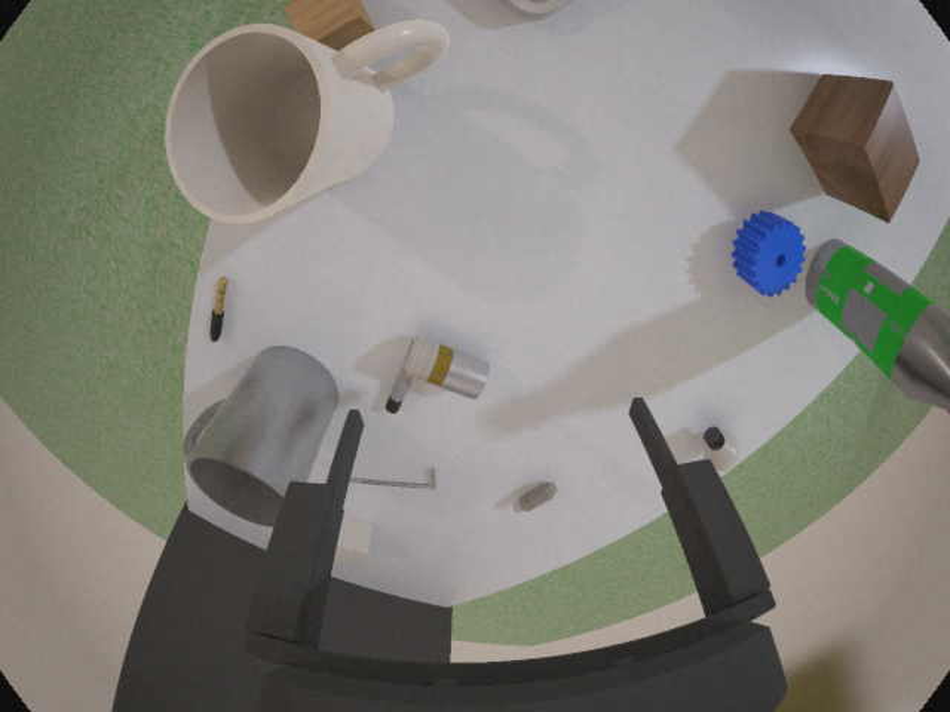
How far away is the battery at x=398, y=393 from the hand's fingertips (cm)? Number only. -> 12.1
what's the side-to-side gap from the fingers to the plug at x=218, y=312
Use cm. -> left: 18.7
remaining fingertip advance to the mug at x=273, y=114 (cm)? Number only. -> 8.6
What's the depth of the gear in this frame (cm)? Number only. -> 15.6
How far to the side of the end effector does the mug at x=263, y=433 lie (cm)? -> left: 12.7
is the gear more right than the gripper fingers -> yes
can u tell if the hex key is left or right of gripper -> left
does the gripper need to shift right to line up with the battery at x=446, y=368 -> no
